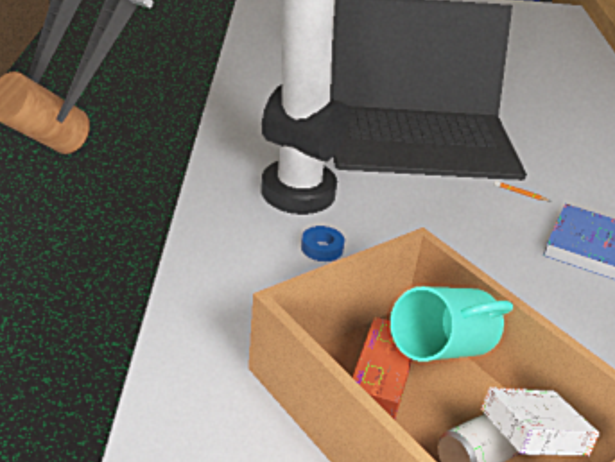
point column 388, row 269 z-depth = 0.98 m
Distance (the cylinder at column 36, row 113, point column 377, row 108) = 0.93 m
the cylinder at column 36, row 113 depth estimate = 0.66 m
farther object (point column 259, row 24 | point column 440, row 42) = point column 259, row 24
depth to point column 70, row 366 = 1.99 m
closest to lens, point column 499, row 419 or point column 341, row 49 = point column 499, row 419
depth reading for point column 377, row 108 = 1.51 m
